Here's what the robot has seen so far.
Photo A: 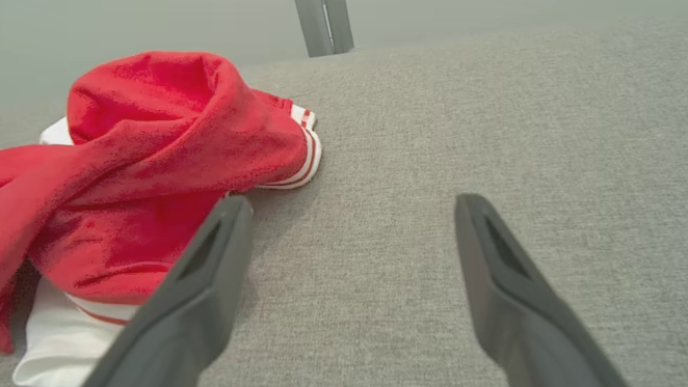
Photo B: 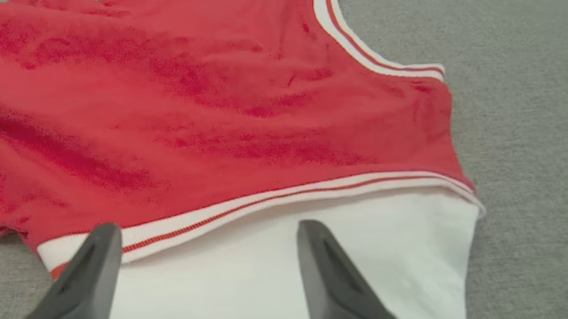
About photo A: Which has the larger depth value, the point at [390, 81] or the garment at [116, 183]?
the point at [390, 81]
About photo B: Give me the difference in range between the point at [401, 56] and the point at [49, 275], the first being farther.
about 11.2 cm
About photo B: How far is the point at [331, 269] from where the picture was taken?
about 9.2 cm
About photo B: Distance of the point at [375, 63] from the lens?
about 25.6 cm
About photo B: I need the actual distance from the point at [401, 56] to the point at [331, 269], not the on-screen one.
about 19.9 cm
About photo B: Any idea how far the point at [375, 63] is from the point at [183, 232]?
about 15.0 cm
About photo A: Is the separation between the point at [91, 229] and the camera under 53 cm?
yes
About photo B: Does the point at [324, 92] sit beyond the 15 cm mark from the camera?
yes
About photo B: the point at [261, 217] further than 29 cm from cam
no
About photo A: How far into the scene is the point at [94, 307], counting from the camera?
about 22.7 cm
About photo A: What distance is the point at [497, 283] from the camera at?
about 8.6 cm
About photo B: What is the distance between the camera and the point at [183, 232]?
about 16.2 cm
